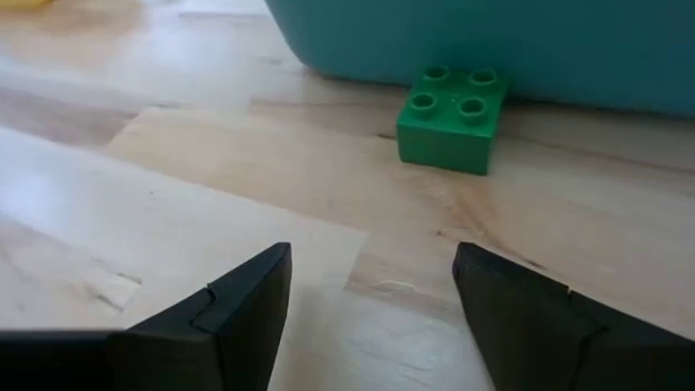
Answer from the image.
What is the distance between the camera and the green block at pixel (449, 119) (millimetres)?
127 mm.
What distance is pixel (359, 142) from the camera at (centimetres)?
15.3 cm.
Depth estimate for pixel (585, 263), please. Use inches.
4.2 in.
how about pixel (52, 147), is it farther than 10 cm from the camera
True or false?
True.
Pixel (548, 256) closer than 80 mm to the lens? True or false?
False.
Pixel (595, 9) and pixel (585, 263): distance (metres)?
0.075 m.
